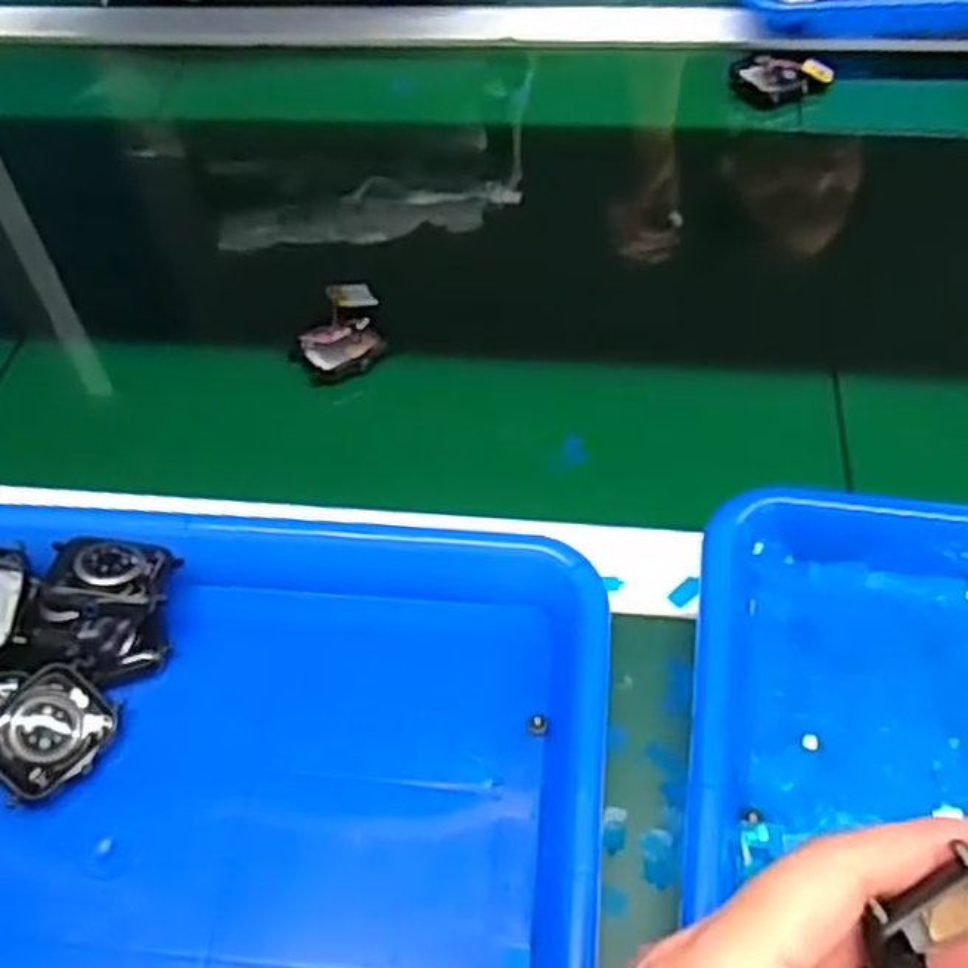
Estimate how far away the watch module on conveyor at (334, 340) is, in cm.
48.8
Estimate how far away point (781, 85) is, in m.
0.602
